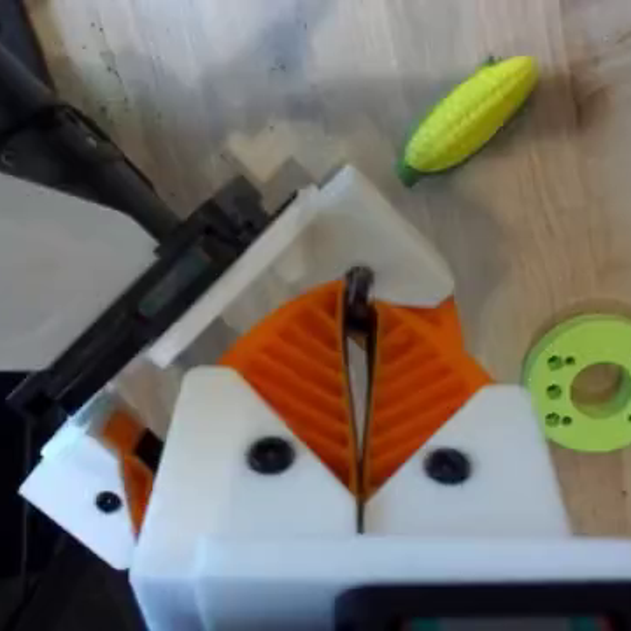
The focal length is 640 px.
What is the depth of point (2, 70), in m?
0.20
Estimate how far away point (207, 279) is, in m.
0.20
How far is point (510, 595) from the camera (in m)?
0.10
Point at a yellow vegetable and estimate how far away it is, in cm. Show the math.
Pixel: (477, 107)
Edges: (402, 176), (532, 59)
Size in pixels = √((532 - 402)² + (176 - 59)²) = 175 px
Physical size ≈ 9.1 cm
Depth = focal length × physical size / size in pixels = 640 × 9.1 / 175 = 33.3 cm
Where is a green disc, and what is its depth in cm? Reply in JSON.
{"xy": [593, 423], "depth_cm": 39.9}
